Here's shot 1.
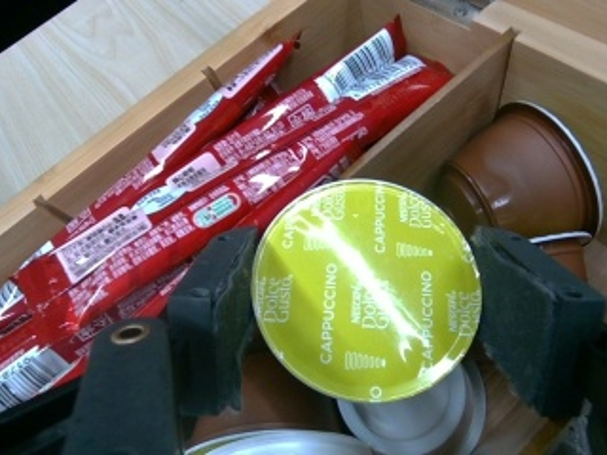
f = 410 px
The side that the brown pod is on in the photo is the right.
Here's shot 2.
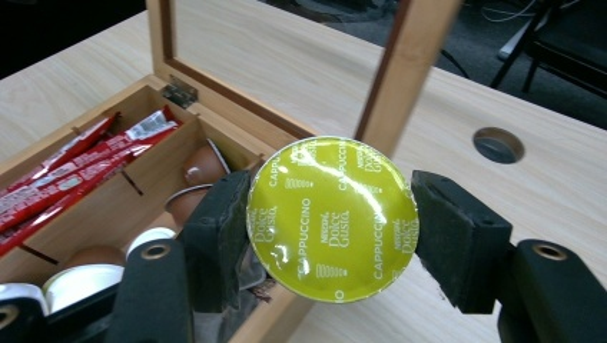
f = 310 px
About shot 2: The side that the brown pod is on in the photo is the left.
